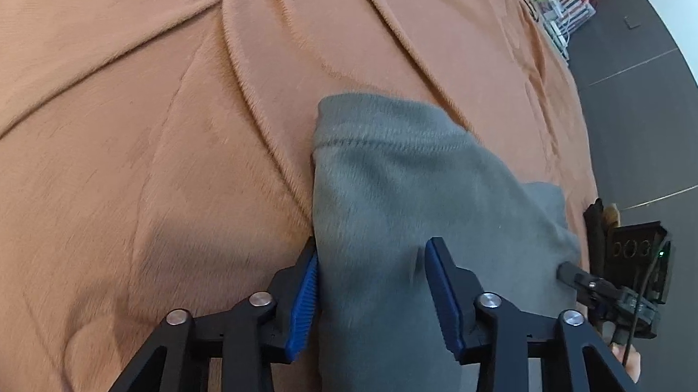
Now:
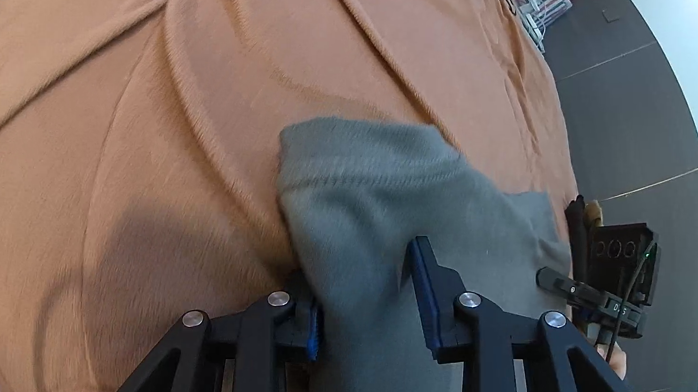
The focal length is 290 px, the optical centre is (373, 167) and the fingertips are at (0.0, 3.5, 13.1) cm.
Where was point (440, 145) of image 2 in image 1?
[450, 123]
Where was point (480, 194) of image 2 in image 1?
[488, 170]
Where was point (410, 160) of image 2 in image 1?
[423, 130]
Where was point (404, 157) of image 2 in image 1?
[417, 128]
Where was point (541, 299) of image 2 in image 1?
[559, 291]
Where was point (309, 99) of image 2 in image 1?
[346, 86]
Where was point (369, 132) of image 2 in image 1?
[389, 106]
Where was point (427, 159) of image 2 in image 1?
[438, 131]
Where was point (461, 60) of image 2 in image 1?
[482, 62]
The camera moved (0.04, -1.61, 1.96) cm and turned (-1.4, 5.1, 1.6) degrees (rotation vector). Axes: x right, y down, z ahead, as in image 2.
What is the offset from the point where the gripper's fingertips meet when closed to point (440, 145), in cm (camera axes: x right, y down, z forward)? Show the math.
Same point in image 1: (450, 123)
Lens distortion: too large to triangulate
Depth ≈ 13.5 cm
Right of the camera = (x - centre x) * depth / focal length = (440 - 373) * 13.5 / 290 = 3.1 cm
Down from the camera = (y - centre y) * depth / focal length = (145 - 167) * 13.5 / 290 = -1.0 cm
From the fingertips = (right, down, depth) - fingertips = (3.1, -1.0, 13.5) - (0.0, 3.5, 13.1) = (3.1, -4.5, 0.4) cm
If I closed now, would that point be between the fingertips? no
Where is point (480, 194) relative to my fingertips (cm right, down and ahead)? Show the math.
Same point in image 1: (488, 170)
Lens distortion: too large to triangulate
Depth ≈ 14.8 cm
Right of the camera ≈ 5.8 cm
Down from the camera ≈ 1.5 cm
From the fingertips = (right, down, depth) - fingertips = (5.8, 1.5, 14.8) - (0.0, 3.5, 13.1) = (5.8, -2.0, 1.7) cm
If I closed now, would that point be between the fingertips? no
